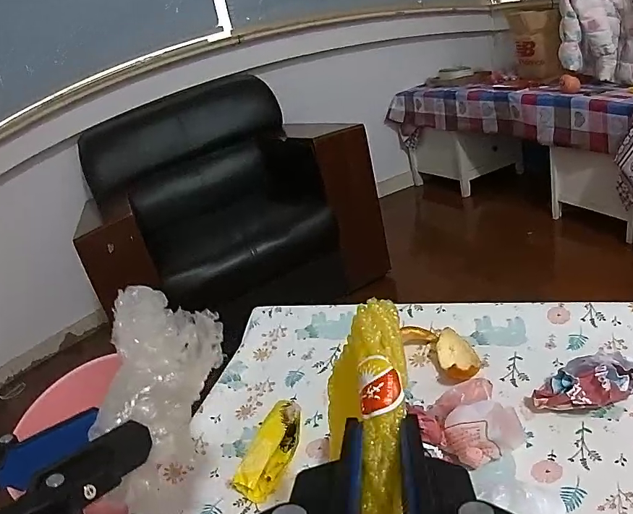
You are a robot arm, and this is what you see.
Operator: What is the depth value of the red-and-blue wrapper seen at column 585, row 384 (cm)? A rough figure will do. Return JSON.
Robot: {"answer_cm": 28}
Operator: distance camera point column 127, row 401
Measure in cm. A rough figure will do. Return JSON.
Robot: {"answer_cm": 16}
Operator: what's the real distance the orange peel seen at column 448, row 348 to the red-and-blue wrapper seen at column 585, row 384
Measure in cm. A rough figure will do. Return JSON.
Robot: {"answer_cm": 13}
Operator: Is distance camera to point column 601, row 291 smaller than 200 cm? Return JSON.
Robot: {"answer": true}
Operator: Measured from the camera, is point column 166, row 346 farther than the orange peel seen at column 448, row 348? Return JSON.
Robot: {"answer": false}
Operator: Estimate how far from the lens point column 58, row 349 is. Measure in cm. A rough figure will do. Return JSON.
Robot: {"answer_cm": 174}
